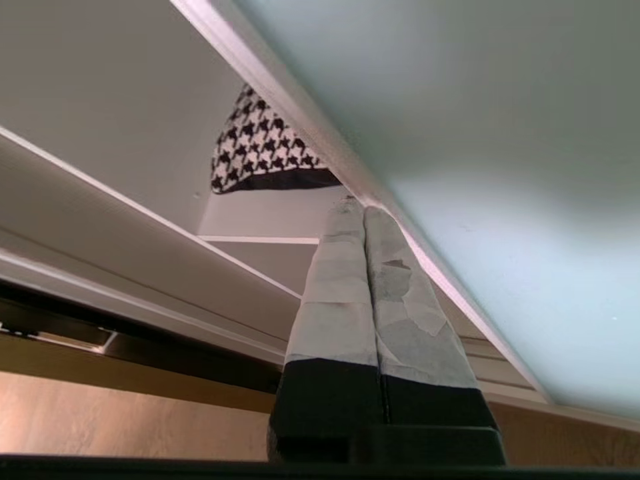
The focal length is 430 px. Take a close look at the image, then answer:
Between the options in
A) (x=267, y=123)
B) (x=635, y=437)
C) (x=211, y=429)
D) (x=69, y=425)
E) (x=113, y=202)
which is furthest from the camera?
(x=69, y=425)

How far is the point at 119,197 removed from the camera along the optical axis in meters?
0.517

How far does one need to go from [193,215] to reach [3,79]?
0.855ft

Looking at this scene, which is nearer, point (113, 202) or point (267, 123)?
point (267, 123)

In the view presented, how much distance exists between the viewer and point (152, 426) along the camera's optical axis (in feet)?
3.946

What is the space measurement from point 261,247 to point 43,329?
0.338 m

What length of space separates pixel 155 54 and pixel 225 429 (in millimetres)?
897

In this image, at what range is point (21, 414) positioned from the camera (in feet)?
5.113

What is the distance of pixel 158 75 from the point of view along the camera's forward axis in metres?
0.537

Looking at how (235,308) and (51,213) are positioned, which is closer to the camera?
(51,213)

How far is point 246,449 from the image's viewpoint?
1.029 meters

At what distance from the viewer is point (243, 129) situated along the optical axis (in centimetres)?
44.4

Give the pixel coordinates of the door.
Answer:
(559, 167)

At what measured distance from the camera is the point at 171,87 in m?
0.553

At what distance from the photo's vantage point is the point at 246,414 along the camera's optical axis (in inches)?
42.09

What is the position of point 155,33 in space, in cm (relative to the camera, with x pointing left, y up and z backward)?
(20.2, 25.4, -52.6)

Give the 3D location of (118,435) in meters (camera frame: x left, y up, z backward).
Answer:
(0.596, -0.578, -1.262)

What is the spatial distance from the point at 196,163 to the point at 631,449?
81.6 cm
